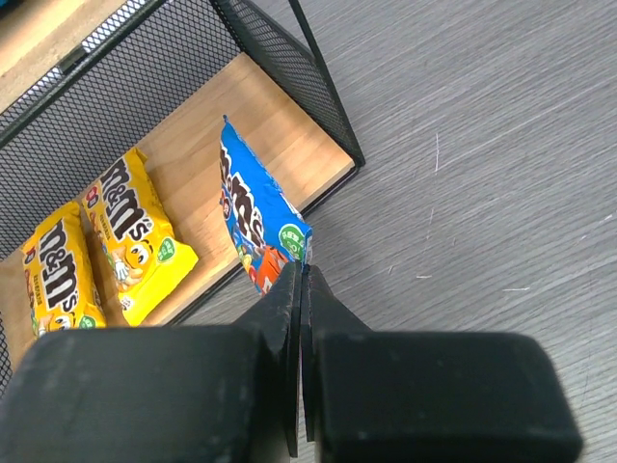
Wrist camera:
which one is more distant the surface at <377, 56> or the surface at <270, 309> surface at <377, 56>
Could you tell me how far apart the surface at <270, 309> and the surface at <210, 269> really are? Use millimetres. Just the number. 158
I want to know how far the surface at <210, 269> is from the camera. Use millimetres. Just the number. 245
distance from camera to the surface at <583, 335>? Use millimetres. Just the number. 180
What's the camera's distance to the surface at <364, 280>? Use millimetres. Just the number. 225
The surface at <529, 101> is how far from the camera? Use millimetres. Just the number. 229
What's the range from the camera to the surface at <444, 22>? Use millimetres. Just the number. 270
